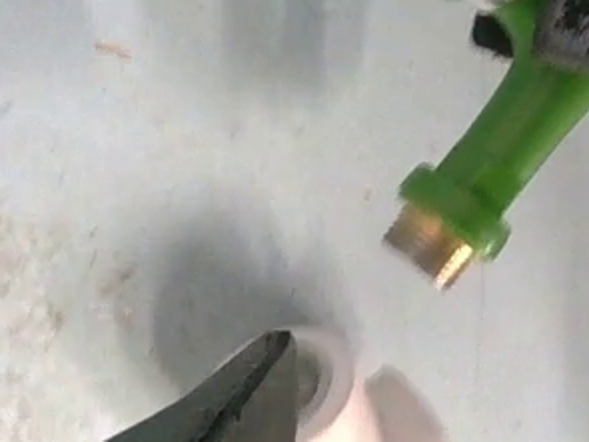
**What's the depth of point [304, 17] in this frame?**
20.4 centimetres.

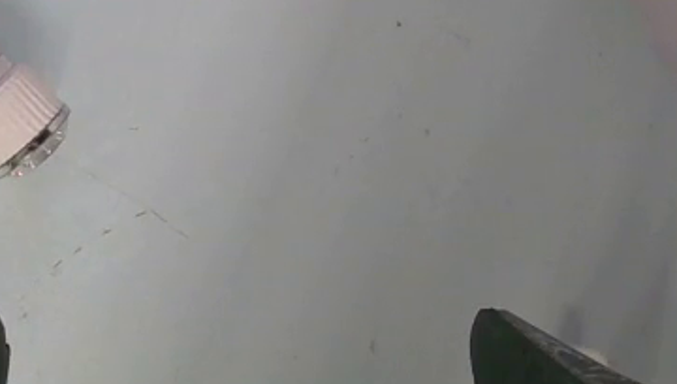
**What's the depth of point [625, 307] in this frame?**
72.5 centimetres.

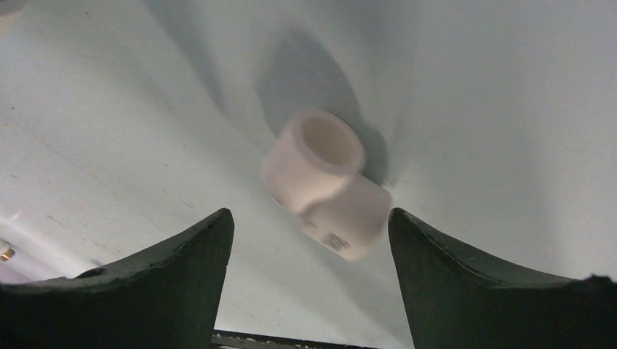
**What's the depth of point [346, 168] in this frame?**
12.3 centimetres.

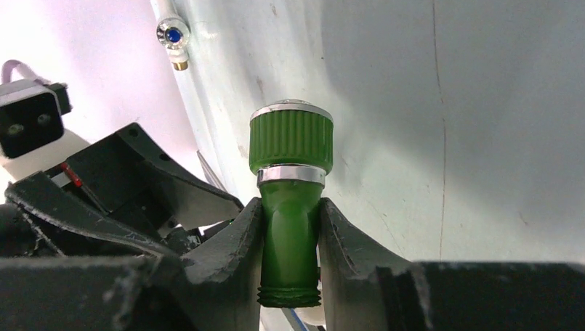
**What's the depth of point [65, 131] in this frame?**
24.3 centimetres.

